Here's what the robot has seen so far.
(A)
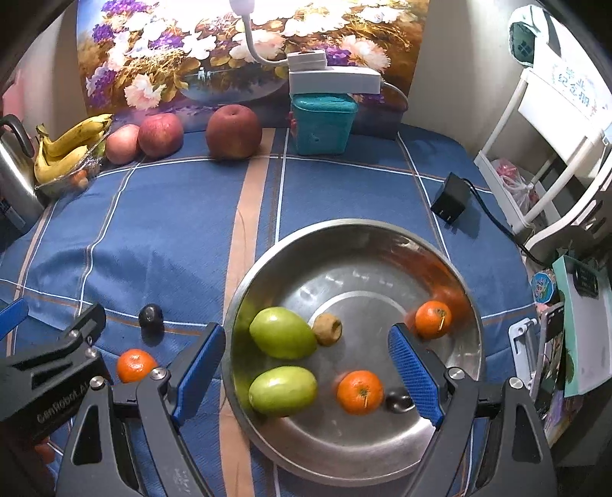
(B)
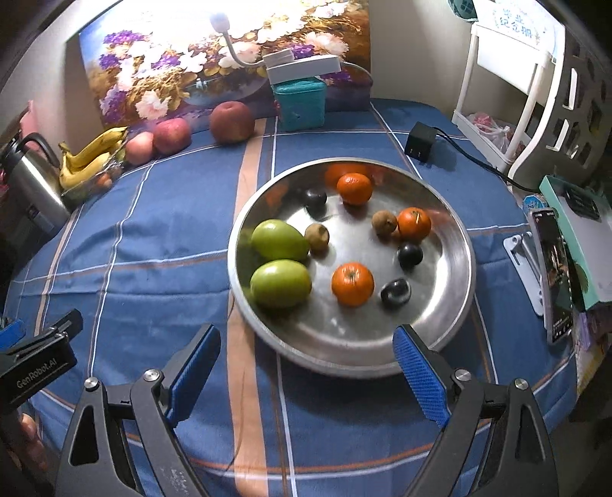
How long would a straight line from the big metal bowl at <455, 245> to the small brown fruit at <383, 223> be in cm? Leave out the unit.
8.0
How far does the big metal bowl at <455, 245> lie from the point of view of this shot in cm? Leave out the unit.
20.4
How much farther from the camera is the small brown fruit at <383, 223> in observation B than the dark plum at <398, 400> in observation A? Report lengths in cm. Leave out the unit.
6.7
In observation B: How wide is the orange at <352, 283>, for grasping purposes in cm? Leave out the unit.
3.6
